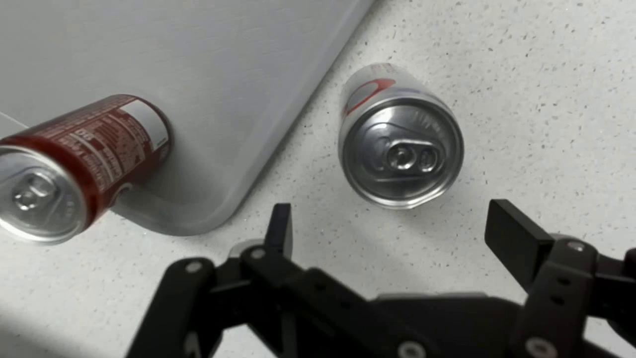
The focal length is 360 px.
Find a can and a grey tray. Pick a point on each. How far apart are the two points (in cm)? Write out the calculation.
Can: at (78, 158), depth ≈ 17.6 cm
Grey tray: at (226, 60), depth ≈ 24.5 cm
Difference across the image ≈ 8.8 cm
Depth difference = 24.5 - 17.6 = 6.9 cm
Distance = √(difference across the image² + depth difference²) = √(8.8² + 6.9²) = 11.2 cm
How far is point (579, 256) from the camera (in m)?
0.105
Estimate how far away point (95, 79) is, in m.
0.253
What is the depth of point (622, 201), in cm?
28.1
